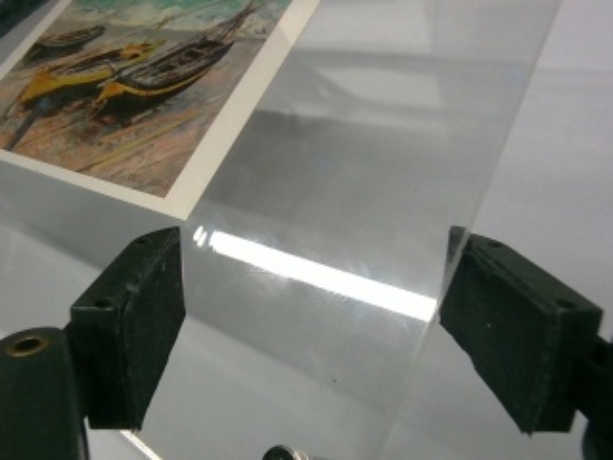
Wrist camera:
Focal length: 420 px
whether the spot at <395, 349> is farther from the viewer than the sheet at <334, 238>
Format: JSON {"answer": false}
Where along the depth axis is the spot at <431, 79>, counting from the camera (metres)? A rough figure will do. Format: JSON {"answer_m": 0.24}
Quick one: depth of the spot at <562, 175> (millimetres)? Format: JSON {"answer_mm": 179}
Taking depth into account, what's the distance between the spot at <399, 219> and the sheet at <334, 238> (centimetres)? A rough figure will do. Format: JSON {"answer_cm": 3}
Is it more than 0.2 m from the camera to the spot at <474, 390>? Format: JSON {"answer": false}
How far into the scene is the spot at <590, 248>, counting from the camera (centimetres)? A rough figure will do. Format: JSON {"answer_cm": 16}
